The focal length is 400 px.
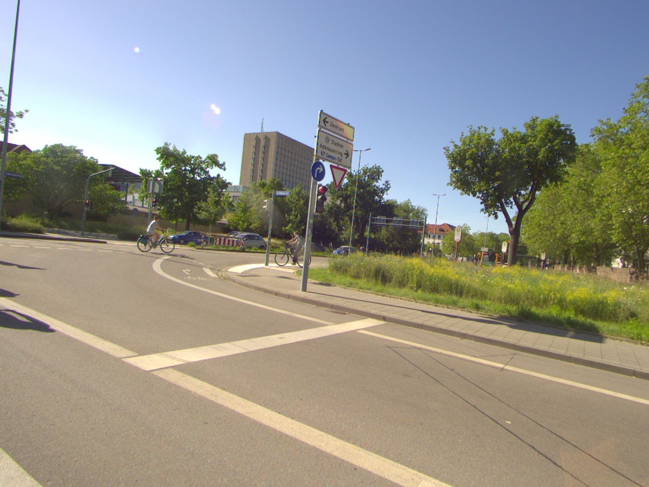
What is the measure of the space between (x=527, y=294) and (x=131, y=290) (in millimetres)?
11173

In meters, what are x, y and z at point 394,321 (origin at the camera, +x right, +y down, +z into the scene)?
(1.67, 1.79, 9.39)

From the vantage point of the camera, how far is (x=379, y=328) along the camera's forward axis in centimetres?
858

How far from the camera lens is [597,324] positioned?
10.0m

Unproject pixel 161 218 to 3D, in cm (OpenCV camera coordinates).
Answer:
(-2038, -302, 5184)

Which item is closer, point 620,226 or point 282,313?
point 282,313

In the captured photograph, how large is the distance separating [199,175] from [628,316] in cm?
5410

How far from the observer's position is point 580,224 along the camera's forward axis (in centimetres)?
4044

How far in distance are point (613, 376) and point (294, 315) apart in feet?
20.2

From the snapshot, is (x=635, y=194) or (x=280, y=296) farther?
(x=635, y=194)

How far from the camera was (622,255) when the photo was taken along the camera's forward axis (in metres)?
60.4

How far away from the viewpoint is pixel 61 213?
5203 cm

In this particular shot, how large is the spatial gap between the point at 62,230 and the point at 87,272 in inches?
1410

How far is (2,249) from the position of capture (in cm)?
1459

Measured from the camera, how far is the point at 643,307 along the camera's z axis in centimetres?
1242

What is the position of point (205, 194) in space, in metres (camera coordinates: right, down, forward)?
(-16.45, -6.53, 57.14)

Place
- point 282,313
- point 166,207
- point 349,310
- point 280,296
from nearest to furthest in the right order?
1. point 282,313
2. point 349,310
3. point 280,296
4. point 166,207

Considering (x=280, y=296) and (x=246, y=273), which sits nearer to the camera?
(x=280, y=296)

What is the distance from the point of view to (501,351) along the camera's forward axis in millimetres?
7643

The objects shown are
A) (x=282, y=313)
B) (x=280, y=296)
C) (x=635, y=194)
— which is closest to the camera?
(x=282, y=313)

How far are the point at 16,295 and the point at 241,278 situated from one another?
7.33 metres

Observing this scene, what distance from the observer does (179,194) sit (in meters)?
51.4

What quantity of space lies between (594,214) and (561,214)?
6267 mm
